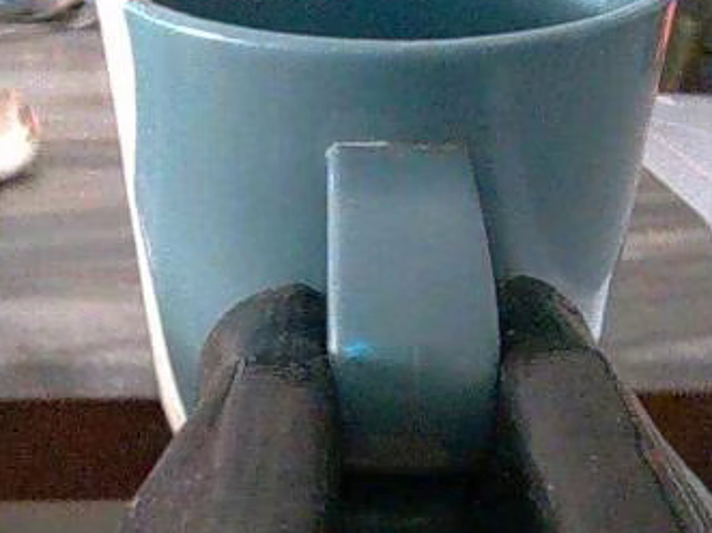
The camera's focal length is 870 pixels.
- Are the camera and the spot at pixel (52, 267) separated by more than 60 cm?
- No.
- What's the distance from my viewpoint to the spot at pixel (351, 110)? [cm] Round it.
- About 9 cm.
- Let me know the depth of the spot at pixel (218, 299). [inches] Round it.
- About 4 in.
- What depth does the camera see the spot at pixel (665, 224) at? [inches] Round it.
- About 16 in.
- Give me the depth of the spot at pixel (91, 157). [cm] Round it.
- About 41 cm.
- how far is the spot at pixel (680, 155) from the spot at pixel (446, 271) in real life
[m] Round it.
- About 0.47 m.
